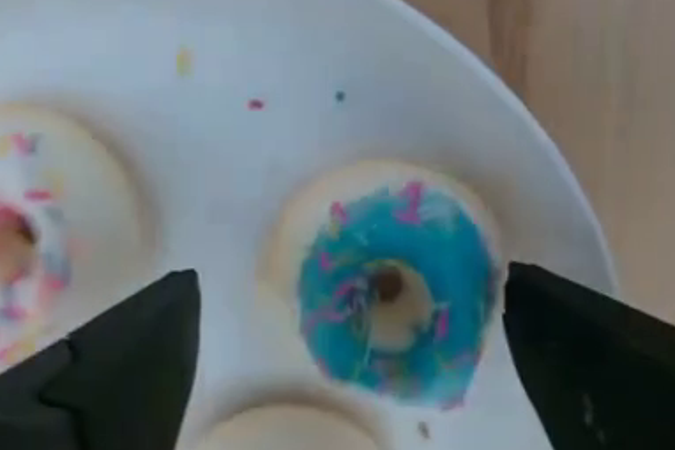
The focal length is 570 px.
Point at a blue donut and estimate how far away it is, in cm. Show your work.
Position in the image: (405, 228)
Edges: (365, 387), (430, 190)
Apparent size = √((430 − 365)² + (387 − 190)²) = 207 px
Physical size ≈ 4.1 cm
Distance from the camera = focal length × physical size / apparent size = 570 × 4.1 / 207 = 11.3 cm
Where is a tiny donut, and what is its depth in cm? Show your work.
Position in the image: (382, 263)
Edges: (348, 383), (420, 169)
Apparent size = √((420 − 348)² + (383 − 169)²) = 226 px
Physical size ≈ 4.4 cm
Distance from the camera = focal length × physical size / apparent size = 570 × 4.4 / 226 = 11.1 cm
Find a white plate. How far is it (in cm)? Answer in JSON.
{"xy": [39, 4], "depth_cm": 10.5}
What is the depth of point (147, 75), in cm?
11.1
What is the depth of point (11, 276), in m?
0.13
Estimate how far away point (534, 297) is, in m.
0.09
